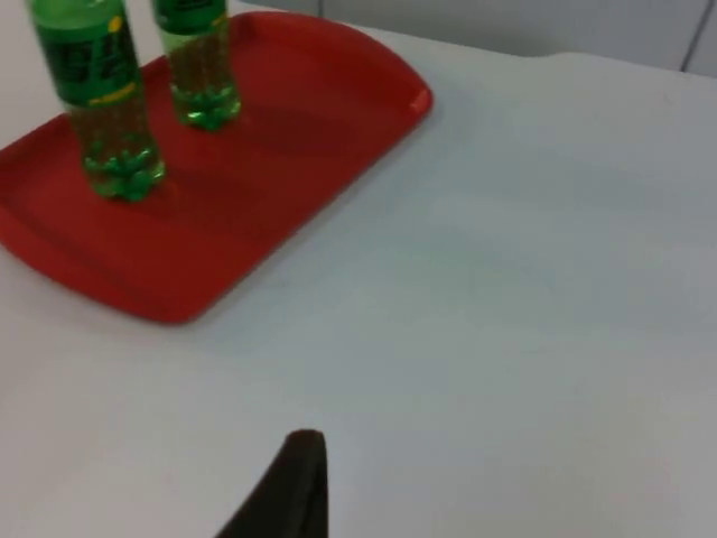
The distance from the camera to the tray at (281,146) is 24.1 inches.
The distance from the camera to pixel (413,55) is 28.2 inches.
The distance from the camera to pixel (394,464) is 16.4 inches.
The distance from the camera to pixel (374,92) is 26.2 inches.
